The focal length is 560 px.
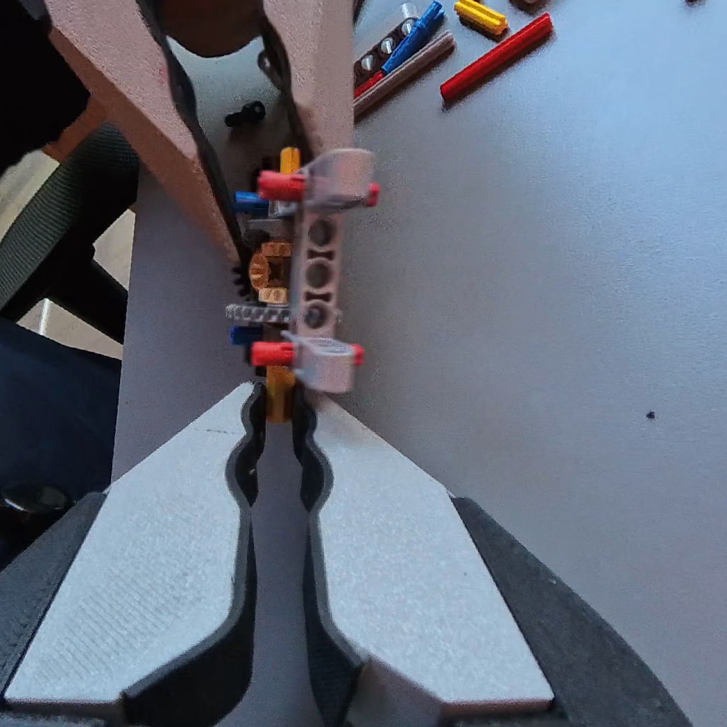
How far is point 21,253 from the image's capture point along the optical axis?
1.385 feet

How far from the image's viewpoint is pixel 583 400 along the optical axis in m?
0.129

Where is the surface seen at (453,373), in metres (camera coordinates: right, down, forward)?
(0.021, 0.004, 0.149)

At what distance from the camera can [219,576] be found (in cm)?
7.4

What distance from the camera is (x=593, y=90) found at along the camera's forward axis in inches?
6.32

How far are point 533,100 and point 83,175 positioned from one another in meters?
0.332

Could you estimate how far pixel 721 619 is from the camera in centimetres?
10.0

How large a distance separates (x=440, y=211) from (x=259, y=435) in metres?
0.090

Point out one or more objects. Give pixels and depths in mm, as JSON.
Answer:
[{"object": "yellow axle", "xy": [278, 396], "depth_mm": 137}, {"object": "grey table", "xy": [623, 353], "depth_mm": 128}]

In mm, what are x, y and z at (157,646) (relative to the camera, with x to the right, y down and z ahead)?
(-26, 35, 62)

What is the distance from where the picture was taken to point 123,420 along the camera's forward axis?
0.231 metres

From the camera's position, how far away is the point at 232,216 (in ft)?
0.444

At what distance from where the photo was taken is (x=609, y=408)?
12.5cm
